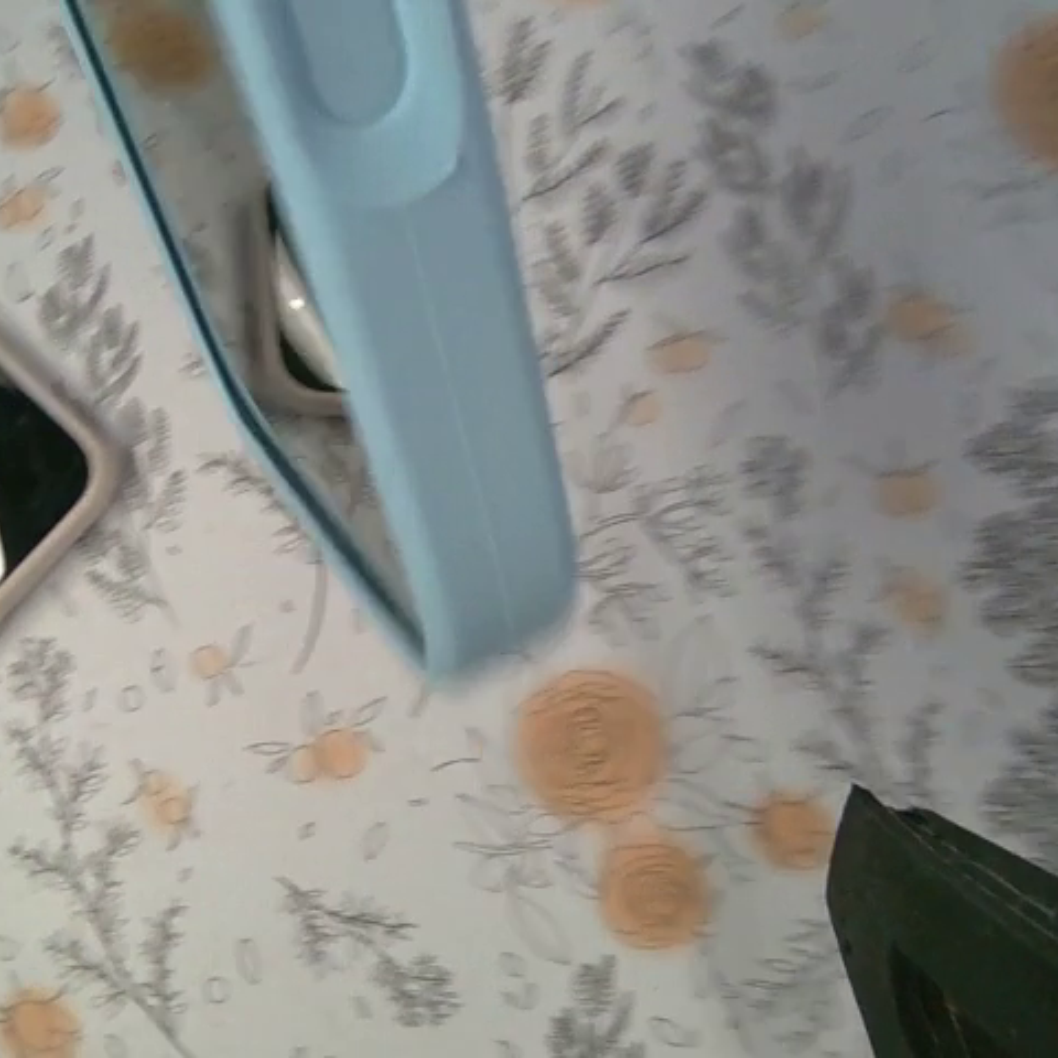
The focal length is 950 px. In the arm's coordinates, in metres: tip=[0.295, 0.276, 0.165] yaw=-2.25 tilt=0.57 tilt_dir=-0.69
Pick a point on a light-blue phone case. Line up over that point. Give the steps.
Light-blue phone case: pixel (351, 67)
Where the gripper would land: (422, 740)
Offset right in the picture ≈ -0.003 m
Offset up in the picture ≈ 0.049 m
Picture right, in the arm's axes = (cos(yaw), sin(yaw)) = (cos(-2.25), sin(-2.25)) = (-0.628, -0.778)
Picture up, in the arm's axes = (-sin(yaw), cos(yaw)) = (0.778, -0.628)
Move = offset right * picture right + offset up * picture up = -0.003 * (-0.628, -0.778) + 0.049 * (0.778, -0.628) = (0.040, -0.028) m
Goal = tip + move = (0.295, 0.276) + (0.040, -0.028) = (0.335, 0.248) m
Distance to move = sqrt(0.040^2 + (-0.028)^2) = 0.049 m
Lined up before moving (within 0.02 m)? 0.049 >= 0.02, so no
